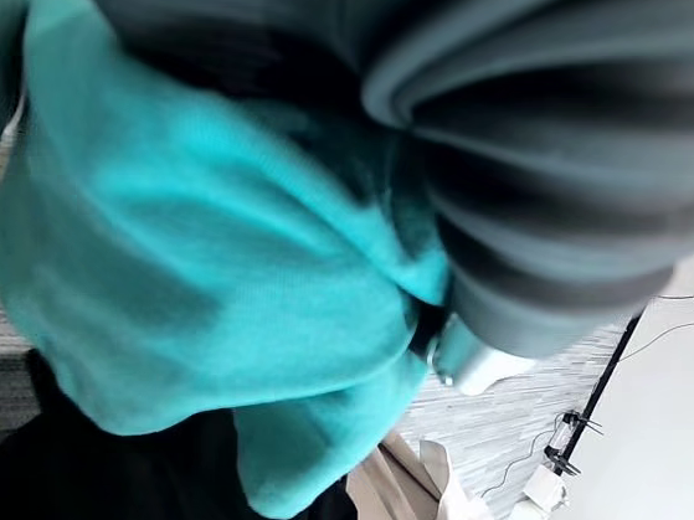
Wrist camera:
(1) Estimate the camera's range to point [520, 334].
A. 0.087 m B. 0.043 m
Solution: A
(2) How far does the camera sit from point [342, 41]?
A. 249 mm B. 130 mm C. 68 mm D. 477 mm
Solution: C
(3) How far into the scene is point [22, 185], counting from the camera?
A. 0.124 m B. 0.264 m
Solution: A
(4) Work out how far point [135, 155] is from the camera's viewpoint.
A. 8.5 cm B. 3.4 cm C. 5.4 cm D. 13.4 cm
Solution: A
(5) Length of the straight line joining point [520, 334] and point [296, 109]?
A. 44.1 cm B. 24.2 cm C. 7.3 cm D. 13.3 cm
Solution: C
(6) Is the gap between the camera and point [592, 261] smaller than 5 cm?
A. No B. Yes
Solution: A
